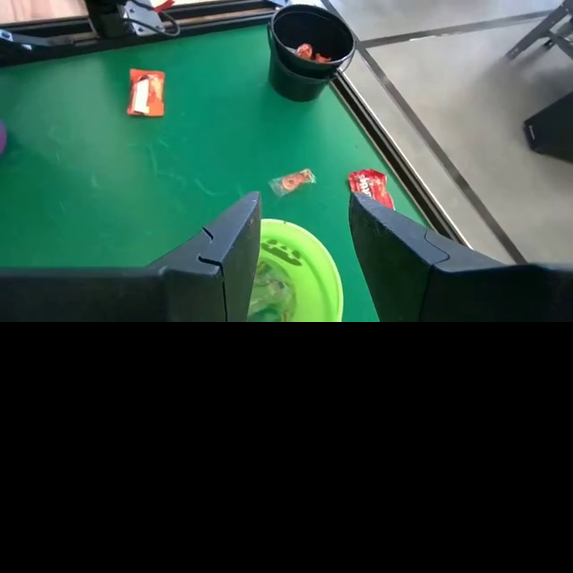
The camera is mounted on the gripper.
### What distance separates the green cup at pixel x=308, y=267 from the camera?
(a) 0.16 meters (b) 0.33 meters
b

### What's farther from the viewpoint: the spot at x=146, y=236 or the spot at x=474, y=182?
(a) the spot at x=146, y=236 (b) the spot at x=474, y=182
b

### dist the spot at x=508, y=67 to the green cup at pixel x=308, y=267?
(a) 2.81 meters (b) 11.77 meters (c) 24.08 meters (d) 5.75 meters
a

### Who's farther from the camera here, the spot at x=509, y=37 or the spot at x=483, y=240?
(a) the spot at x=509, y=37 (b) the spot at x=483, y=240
a

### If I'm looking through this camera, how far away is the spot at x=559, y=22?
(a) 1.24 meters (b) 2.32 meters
b

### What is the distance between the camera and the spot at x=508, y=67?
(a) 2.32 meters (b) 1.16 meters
a

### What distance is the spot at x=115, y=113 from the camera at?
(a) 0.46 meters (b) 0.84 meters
a

